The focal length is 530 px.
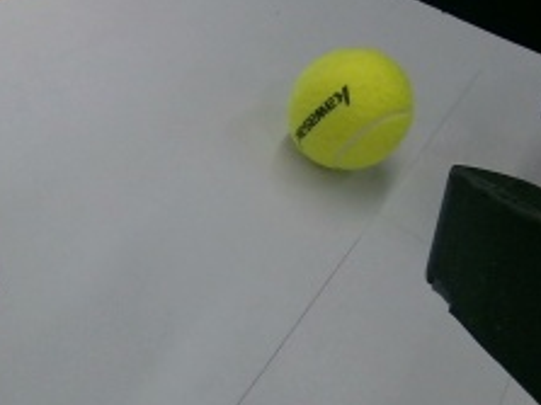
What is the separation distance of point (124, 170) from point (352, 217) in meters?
0.129

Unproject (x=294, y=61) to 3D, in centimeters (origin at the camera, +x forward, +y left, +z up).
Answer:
(39.0, -1.5, 9.9)

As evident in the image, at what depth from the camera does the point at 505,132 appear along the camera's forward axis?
0.392 meters

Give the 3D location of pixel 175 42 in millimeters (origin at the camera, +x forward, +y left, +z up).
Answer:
(371, 67, 112)

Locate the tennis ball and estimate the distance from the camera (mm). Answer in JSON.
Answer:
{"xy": [352, 105], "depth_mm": 279}

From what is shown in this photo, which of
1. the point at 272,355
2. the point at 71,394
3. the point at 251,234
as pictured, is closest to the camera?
the point at 71,394

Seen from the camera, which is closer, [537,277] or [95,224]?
[537,277]

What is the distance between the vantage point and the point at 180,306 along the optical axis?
238mm

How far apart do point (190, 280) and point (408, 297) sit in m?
0.111

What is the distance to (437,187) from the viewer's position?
339 mm

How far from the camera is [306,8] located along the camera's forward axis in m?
0.441

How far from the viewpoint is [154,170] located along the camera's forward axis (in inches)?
11.35

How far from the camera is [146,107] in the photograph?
0.320 metres

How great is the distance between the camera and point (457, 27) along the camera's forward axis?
47.2 cm

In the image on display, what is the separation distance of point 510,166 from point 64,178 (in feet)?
0.917

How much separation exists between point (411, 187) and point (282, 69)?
12.2cm

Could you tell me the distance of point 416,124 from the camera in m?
0.375

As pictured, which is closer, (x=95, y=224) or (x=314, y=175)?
(x=95, y=224)
